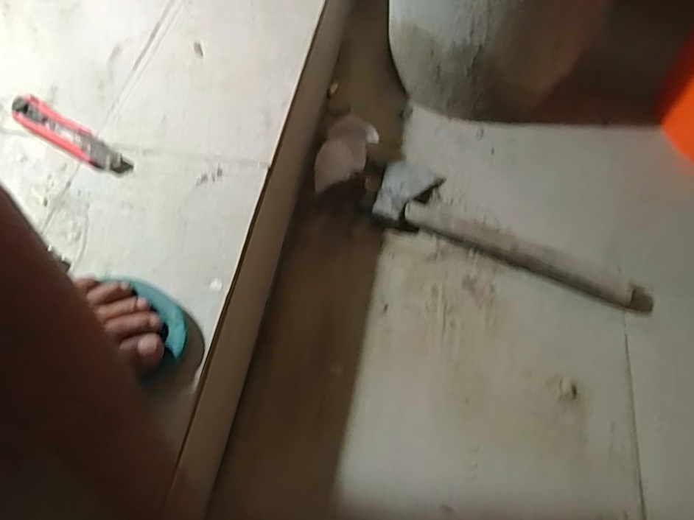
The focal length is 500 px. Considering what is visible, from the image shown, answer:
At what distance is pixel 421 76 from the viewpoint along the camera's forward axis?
27.48 inches

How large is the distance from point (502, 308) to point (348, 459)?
241 millimetres

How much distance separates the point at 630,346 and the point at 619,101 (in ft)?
1.345

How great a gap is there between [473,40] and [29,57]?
0.539 m

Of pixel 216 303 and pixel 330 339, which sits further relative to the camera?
pixel 330 339

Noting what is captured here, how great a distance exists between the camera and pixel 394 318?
0.565 meters

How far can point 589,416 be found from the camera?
0.504m

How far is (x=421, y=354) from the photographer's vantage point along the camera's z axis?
545 mm

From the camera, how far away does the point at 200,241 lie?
47.9 centimetres

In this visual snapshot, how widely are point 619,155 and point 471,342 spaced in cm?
33.7

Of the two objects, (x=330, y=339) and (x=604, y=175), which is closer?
(x=330, y=339)

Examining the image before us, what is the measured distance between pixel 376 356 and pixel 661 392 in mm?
302

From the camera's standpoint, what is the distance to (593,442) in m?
0.489

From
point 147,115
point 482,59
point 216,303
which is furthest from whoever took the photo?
point 482,59

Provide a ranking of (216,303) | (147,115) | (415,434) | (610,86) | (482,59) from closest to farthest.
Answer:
(216,303)
(415,434)
(147,115)
(482,59)
(610,86)

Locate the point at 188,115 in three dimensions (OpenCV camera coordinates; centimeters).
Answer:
(-17.6, -16.2, 55.3)

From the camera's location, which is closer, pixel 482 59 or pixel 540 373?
pixel 540 373

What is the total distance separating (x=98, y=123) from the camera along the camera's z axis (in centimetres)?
55.6

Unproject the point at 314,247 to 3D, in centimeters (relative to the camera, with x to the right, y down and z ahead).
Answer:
(-4.0, -1.6, 61.6)

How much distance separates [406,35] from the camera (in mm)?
659

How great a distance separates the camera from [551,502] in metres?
0.463

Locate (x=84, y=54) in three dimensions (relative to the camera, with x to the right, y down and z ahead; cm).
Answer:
(-32.1, -25.2, 60.5)

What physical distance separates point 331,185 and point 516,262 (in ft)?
0.818
